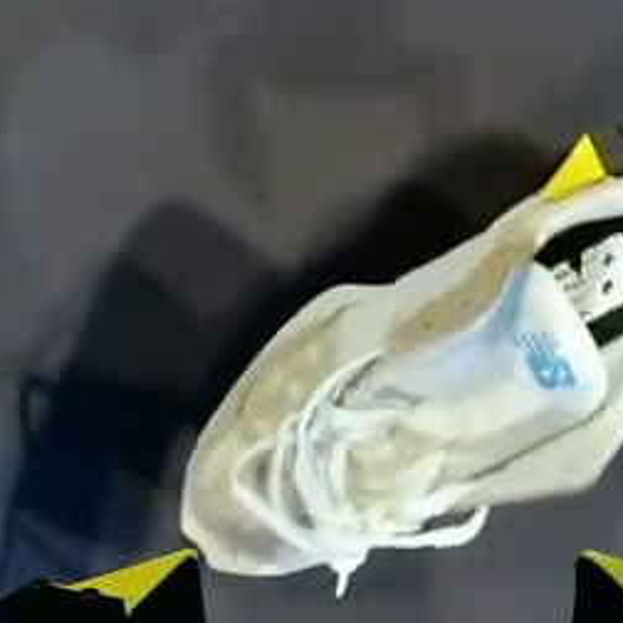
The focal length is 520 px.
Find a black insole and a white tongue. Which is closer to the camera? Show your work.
Black insole: at (611, 265), depth: about 22.5 cm
White tongue: at (498, 386), depth: about 18.4 cm
Compare the depths: 18.4 < 22.5
Closer to the camera: white tongue
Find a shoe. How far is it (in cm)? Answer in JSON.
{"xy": [441, 394], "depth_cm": 19.1}
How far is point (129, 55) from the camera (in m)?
0.239
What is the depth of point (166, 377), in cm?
27.4
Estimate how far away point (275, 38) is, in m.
0.241
